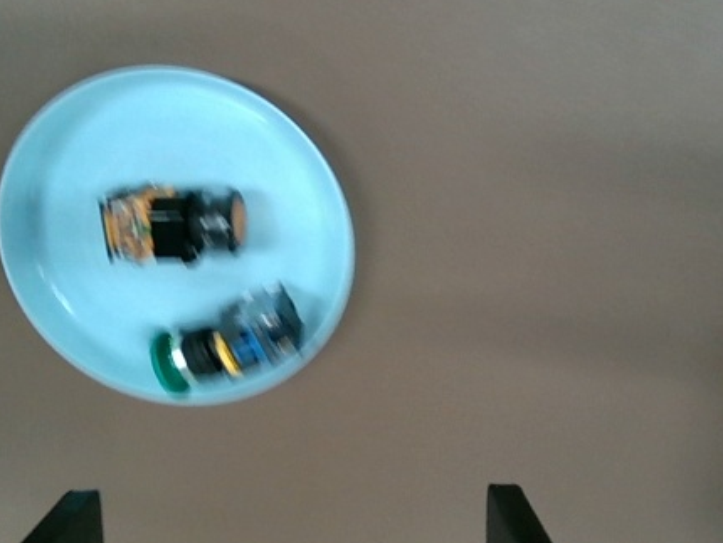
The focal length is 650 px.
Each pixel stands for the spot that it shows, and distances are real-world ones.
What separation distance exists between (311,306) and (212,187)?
8.5 centimetres

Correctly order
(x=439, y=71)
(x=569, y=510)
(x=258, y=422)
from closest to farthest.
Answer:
(x=439, y=71), (x=258, y=422), (x=569, y=510)

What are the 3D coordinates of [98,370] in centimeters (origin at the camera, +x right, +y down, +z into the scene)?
(-14.9, 5.6, 36.6)

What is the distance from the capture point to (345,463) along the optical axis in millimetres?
417

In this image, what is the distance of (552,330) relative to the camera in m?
0.383

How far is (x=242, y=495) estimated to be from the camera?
0.426m

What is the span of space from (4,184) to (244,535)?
0.886ft

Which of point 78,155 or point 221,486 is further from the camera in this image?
point 221,486

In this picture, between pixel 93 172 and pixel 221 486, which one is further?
pixel 221 486

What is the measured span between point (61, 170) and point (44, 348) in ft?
0.370

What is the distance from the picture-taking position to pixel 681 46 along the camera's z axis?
32.4cm

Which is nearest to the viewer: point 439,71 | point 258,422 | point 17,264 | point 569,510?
point 439,71

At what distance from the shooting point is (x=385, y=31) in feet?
1.046

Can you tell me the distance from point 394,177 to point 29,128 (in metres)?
0.187

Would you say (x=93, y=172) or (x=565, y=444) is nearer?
(x=93, y=172)

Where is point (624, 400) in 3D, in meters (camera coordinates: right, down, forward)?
(0.160, 0.079, 0.403)

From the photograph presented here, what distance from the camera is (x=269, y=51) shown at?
32.1cm

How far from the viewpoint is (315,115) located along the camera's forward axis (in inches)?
13.15

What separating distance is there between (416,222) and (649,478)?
23.2 cm

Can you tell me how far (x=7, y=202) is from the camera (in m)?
0.334

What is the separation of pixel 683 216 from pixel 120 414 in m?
0.349

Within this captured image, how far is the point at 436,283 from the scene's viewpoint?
37.1 cm

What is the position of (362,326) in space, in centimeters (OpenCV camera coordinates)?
(0.0, 3.2, 38.1)
